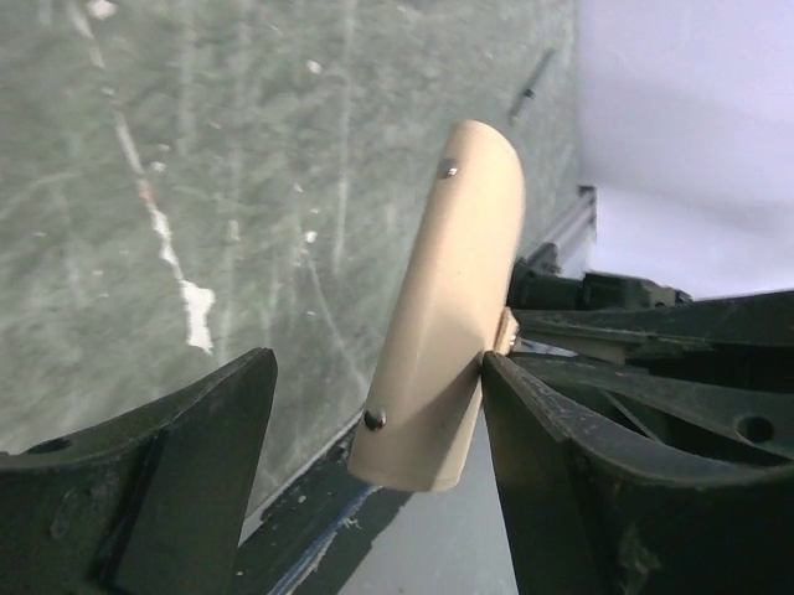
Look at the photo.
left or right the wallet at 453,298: right
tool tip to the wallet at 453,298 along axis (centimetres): 0.6
